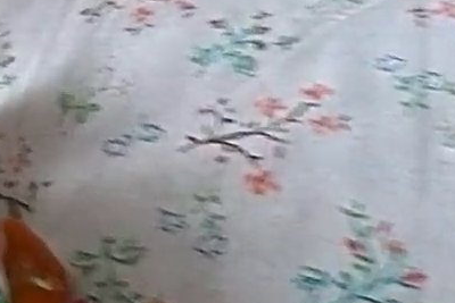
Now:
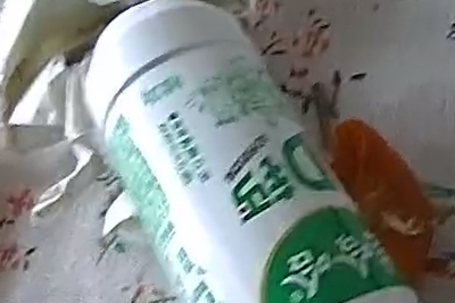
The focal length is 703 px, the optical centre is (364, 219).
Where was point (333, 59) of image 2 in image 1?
[32, 172]
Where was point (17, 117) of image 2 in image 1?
out of view
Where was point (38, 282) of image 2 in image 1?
out of view
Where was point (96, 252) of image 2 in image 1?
out of view
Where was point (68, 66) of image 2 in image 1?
out of view
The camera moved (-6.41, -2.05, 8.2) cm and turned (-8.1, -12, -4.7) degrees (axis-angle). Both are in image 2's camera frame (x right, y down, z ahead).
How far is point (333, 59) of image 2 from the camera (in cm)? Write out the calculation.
Match in image 1: (32, 172)
Lens distortion: too large to triangulate
Estimated depth ≈ 18.7 cm
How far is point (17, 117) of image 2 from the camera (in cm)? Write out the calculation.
Match in image 1: out of view, so can't triangulate
Estimated depth ≈ 17.5 cm
